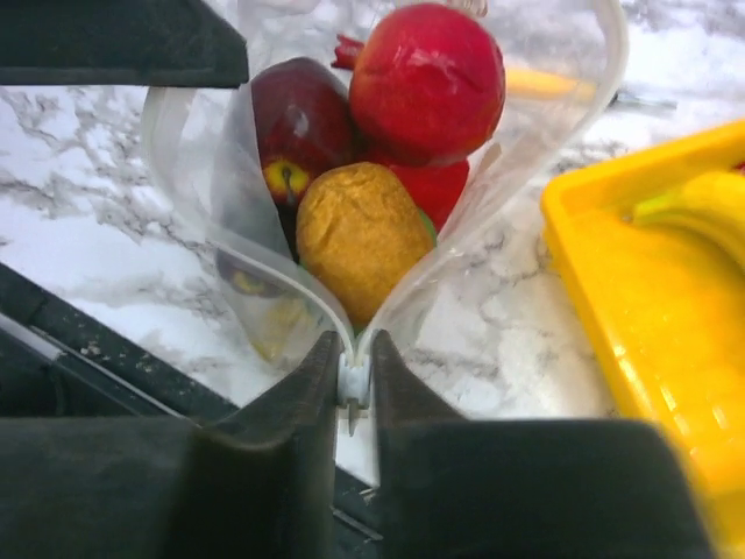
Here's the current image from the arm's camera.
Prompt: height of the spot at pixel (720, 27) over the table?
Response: 0 millimeters.

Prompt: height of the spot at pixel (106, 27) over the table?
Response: 258 millimeters.

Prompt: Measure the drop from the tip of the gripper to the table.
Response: 203 millimeters.

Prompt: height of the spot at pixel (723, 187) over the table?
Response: 63 millimeters.

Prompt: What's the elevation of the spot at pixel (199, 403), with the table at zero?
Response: 0 millimeters.

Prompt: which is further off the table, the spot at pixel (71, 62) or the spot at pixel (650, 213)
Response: The spot at pixel (71, 62).

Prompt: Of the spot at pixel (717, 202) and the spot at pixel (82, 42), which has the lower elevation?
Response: The spot at pixel (717, 202).

